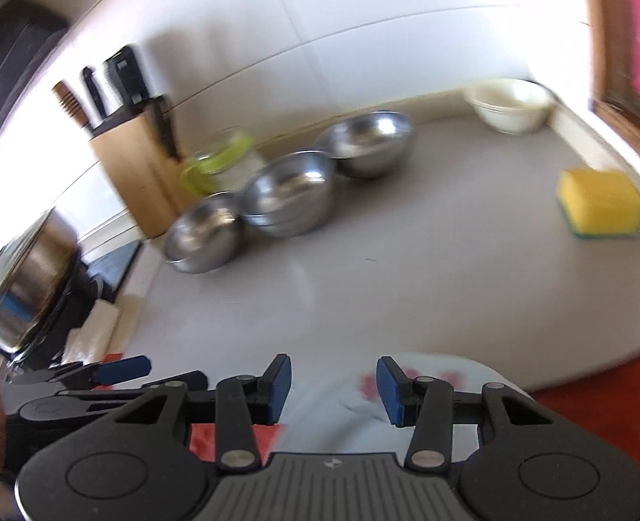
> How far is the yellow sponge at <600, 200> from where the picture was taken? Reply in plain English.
Estimated at 19.7 centimetres.
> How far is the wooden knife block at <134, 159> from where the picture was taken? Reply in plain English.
Estimated at 42.2 centimetres.
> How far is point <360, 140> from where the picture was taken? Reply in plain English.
Estimated at 39.8 centimetres.
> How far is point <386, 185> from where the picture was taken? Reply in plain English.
Estimated at 37.2 centimetres.
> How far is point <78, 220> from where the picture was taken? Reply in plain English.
Estimated at 65.0 centimetres.
